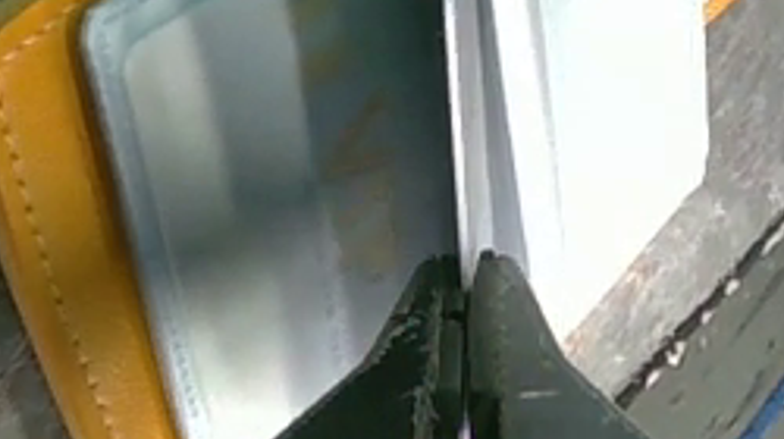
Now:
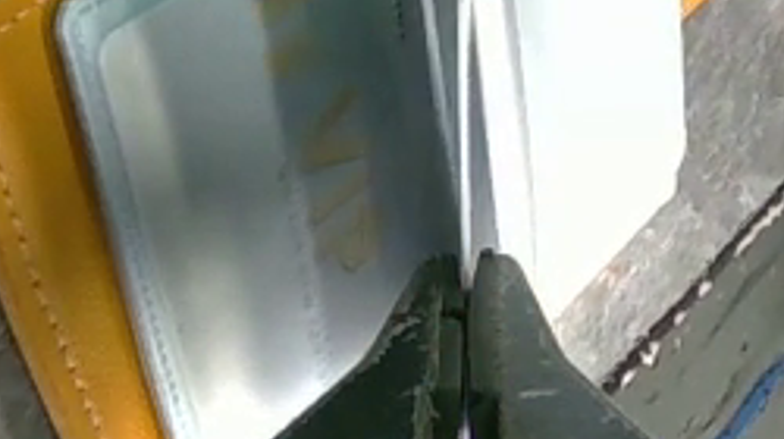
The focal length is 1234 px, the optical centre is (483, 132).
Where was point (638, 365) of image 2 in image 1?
[663, 365]
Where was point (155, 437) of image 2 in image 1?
out of view
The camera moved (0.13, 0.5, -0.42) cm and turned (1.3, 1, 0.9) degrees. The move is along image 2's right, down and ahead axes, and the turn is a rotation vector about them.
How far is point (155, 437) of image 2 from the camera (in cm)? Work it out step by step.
Match in image 1: out of view, so can't triangulate
Depth by eye ≈ 14.4 cm
